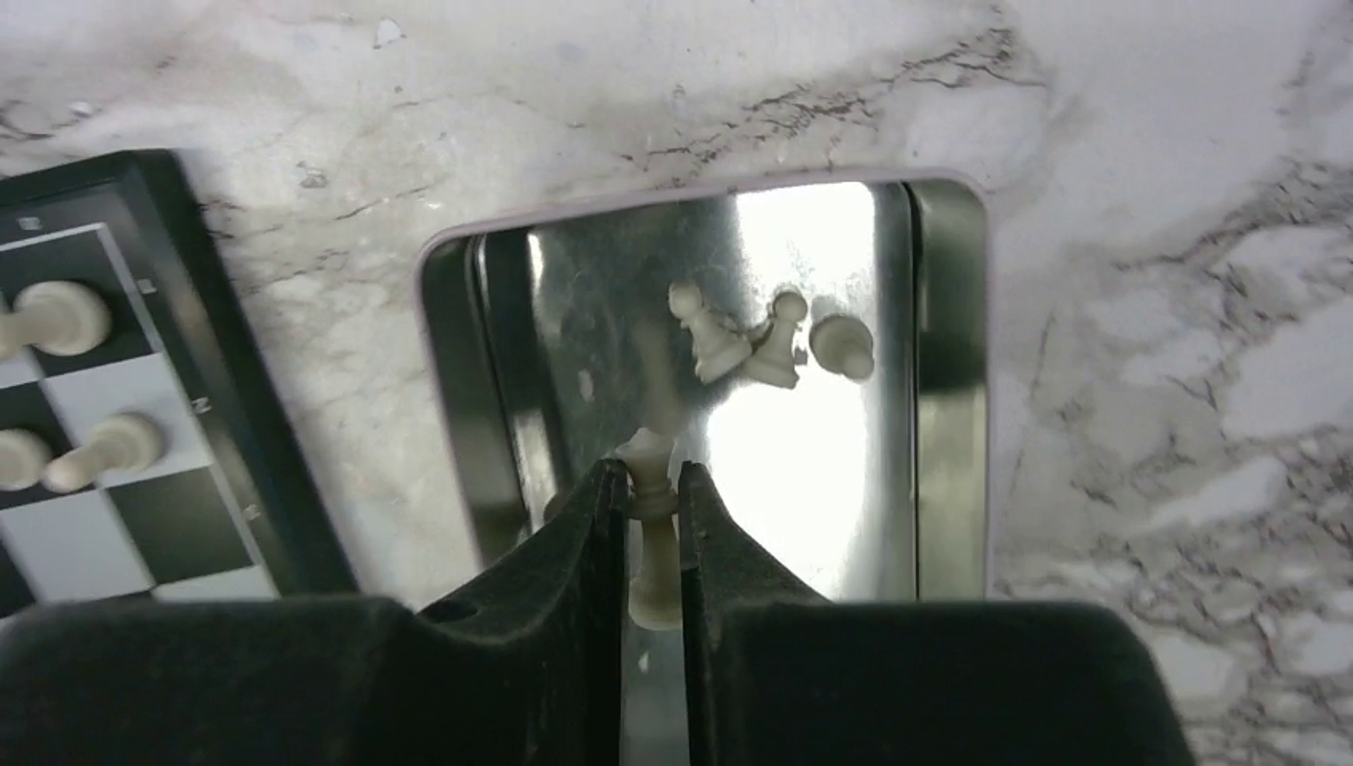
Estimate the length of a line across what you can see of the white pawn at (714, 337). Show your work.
Actual span ≈ 2.6 cm
Endpoints: (692, 283), (728, 372)
Apparent span = sqrt((728 - 692)^2 + (372 - 283)^2) = 96 px
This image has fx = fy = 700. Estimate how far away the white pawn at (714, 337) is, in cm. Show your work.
Depth = focal length * actual span / apparent span = 700 * 2.6 / 96 = 19.0 cm
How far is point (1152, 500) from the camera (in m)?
0.21
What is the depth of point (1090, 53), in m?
0.17
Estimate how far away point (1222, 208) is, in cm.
18.0
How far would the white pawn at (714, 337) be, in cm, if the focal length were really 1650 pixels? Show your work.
Depth = focal length * actual span / apparent span = 1650 * 2.6 / 96 = 44.7 cm
